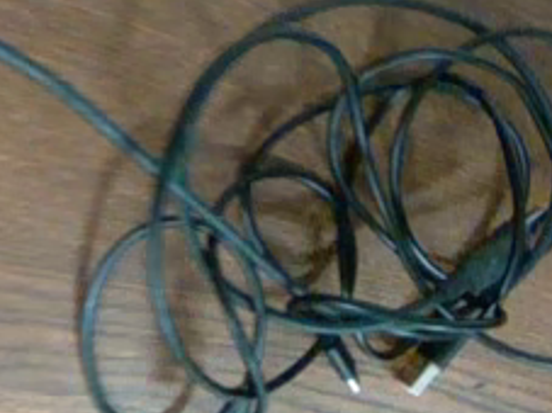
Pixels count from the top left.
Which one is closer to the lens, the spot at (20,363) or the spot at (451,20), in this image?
spot at (20,363)

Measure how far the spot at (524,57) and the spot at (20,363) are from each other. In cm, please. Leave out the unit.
20.7

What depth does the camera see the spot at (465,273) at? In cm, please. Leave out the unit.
28.6

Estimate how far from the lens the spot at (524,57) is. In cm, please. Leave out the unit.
30.0

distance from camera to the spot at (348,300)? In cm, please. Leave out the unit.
26.9

